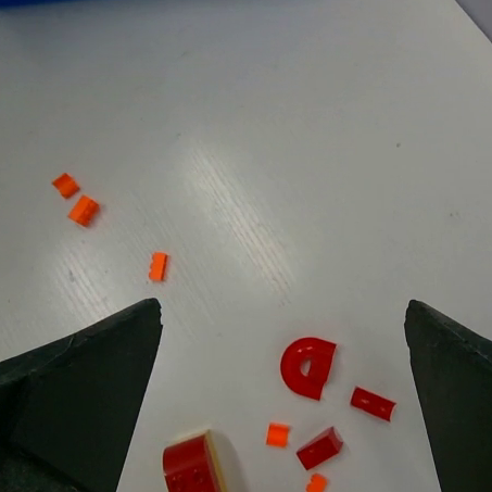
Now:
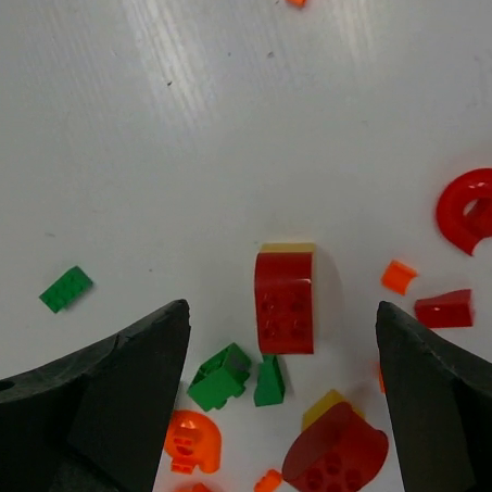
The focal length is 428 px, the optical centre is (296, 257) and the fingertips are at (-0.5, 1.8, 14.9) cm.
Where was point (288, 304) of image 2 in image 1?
[193, 480]
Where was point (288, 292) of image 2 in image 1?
[191, 470]
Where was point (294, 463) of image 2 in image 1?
out of view
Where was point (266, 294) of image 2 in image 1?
[175, 478]
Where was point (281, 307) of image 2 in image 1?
[189, 486]
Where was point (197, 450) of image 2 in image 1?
out of view
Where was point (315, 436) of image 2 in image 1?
out of view
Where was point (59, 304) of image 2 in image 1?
out of view
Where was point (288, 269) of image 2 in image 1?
[189, 454]
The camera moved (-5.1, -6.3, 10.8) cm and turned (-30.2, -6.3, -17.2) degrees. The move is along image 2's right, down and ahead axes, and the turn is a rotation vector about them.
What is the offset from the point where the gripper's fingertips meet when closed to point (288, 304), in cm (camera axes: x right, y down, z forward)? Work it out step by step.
Match in image 1: (193, 480)
Lens distortion: small
With the camera's turn undone = (193, 480) rotated by (30.2, 6.3, 17.2) degrees = (228, 210)
Shift in y = 210 − 304 = -94 px
Pixels from centre = 210 − 257 = -47 px
Depth = (focal length × move down − pixels from centre × move ahead) / shift = (428 × (-6.3) − (-47) × 10.8) / (-94) = (-2696.4 − (-507.6)) / (-94) = -2188.8 / (-94) = 23.3 cm
Right of the camera = (x − centre x) × depth / focal length = (288 − 296) × 23.3 / 428 = -0.4 cm
Down from the camera = (y − centre y) × depth / focal length = (304 − 257) × 23.3 / 428 = 2.6 cm
From the fingertips = (right, down, depth) − fingertips = (-0.4, 2.6, 23.3) − (-0.5, 1.8, 14.9) = (0.1, 0.8, 8.4) cm
Between the fingers? no
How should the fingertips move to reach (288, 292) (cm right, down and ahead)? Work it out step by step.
Match in image 1: (191, 470)
Lens distortion: small
With the camera's turn undone = (191, 470) rotated by (30.2, 6.3, 17.2) degrees = (227, 201)
Shift in y = 201 − 292 = -91 px
Pixels from centre = 201 − 257 = -56 px
Depth = (focal length × move down − pixels from centre × move ahead) / shift = (428 × (-6.3) − (-56) × 10.8) / (-91) = (-2696.4 − (-604.8)) / (-91) = -2091.6 / (-91) = 23.0 cm
Right of the camera = (x − centre x) × depth / focal length = (288 − 296) × 23.0 / 428 = -0.4 cm
Down from the camera = (y − centre y) × depth / focal length = (292 − 257) × 23.0 / 428 = 1.9 cm
From the fingertips = (right, down, depth) − fingertips = (-0.4, 1.9, 23.0) − (-0.5, 1.8, 14.9) = (0.1, 0.1, 8.1) cm
Between the fingers? no
